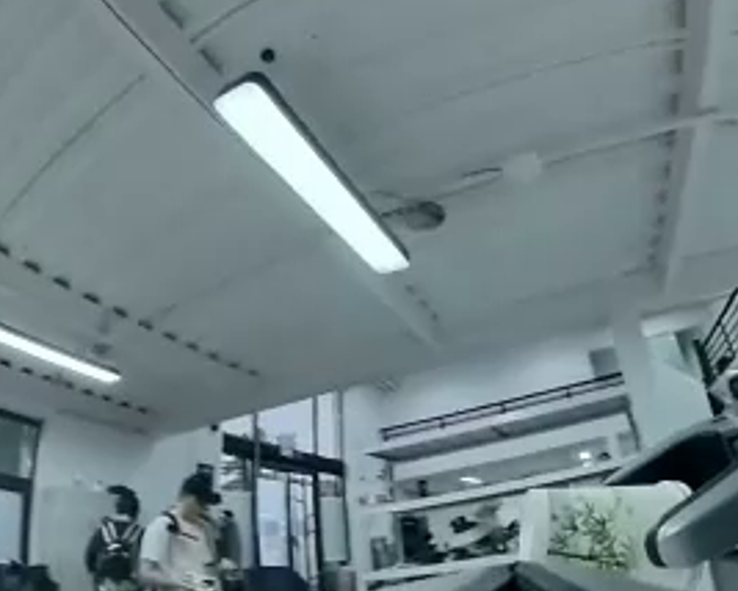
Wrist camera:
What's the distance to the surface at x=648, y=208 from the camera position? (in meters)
2.36
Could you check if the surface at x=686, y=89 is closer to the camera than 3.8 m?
yes
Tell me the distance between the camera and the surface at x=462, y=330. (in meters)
3.65
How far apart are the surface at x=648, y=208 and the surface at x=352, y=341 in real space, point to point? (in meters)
2.74
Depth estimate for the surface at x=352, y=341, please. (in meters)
3.93
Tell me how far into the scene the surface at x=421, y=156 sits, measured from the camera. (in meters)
2.17
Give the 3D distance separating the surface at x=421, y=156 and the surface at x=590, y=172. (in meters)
0.98
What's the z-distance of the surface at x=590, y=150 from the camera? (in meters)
2.03
